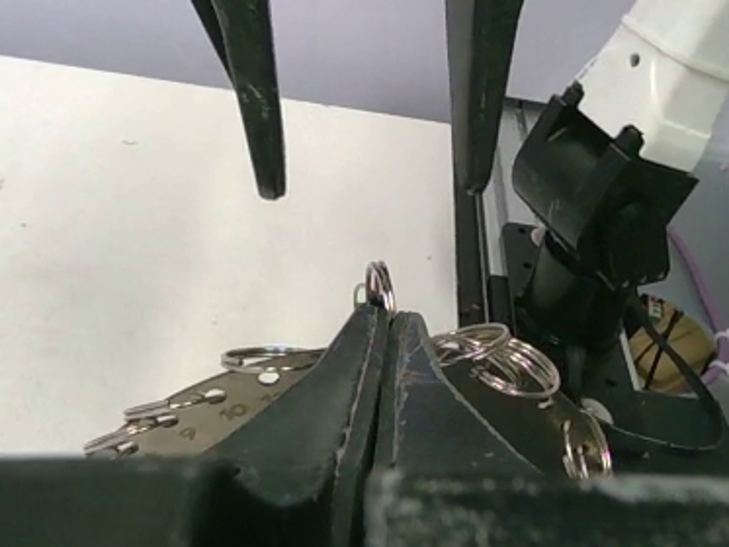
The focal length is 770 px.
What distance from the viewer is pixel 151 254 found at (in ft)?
1.630

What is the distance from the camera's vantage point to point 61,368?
419 millimetres

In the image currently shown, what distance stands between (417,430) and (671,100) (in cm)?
31.6

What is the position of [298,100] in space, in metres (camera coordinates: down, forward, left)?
(-0.165, 0.730, 0.062)

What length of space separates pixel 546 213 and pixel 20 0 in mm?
536

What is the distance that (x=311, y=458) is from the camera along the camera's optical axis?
3.14 inches

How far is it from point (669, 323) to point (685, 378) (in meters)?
0.053

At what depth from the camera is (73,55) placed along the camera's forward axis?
28.28 inches

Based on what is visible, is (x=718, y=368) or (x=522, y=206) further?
(x=522, y=206)

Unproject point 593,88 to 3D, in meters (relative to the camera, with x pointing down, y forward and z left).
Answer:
(-0.095, 0.383, -0.117)

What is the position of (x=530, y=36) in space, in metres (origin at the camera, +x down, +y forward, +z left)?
(-0.214, 0.675, -0.150)

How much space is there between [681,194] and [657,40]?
0.274 feet

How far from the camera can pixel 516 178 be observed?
16.80 inches

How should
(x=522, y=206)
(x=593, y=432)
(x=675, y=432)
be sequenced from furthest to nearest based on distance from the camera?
(x=522, y=206), (x=675, y=432), (x=593, y=432)

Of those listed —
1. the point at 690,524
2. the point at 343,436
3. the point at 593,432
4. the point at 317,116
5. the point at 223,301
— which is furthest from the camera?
the point at 317,116

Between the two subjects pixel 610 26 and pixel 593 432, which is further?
pixel 610 26

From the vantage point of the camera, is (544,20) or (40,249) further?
(544,20)

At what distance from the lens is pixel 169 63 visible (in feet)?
2.353

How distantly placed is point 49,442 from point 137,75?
0.438 metres

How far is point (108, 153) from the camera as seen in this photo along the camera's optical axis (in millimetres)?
577

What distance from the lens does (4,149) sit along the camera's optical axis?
1.845 feet

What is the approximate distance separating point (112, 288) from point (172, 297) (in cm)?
3.6

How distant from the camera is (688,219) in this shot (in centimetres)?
61.3
